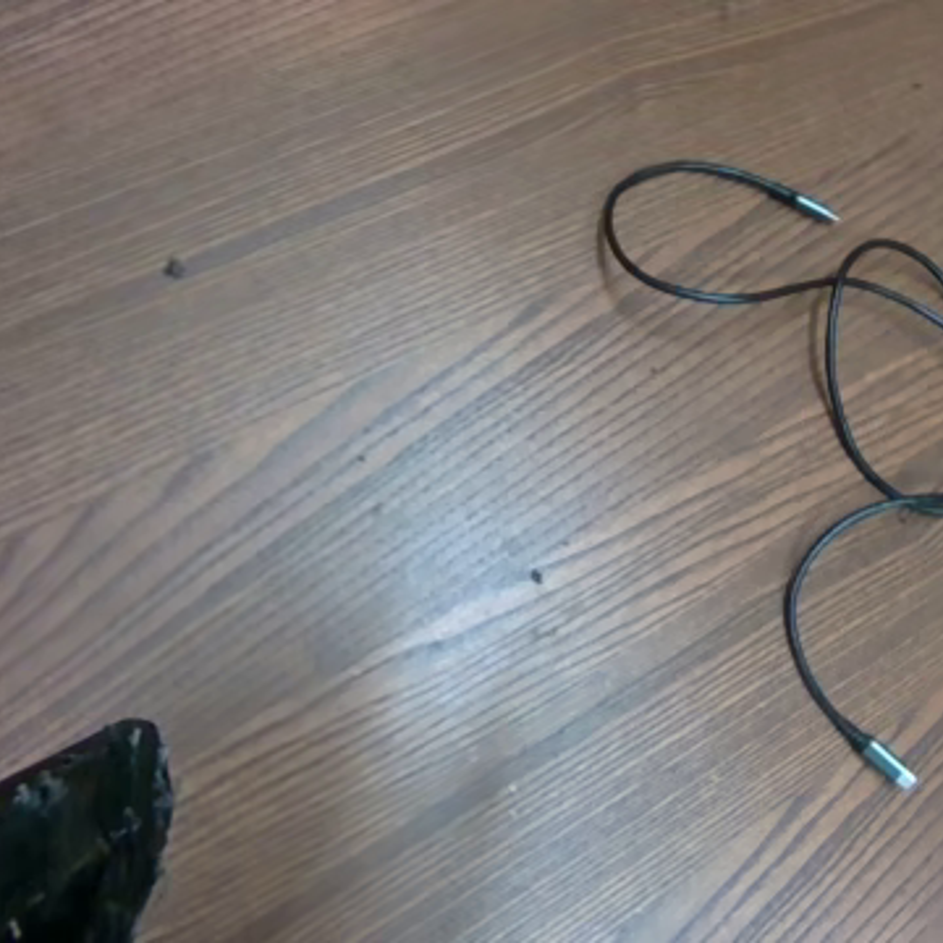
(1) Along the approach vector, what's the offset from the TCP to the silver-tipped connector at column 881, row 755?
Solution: 25.4cm
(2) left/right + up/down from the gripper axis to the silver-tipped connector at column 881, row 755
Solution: 14.6cm to the right, then 24.7cm down
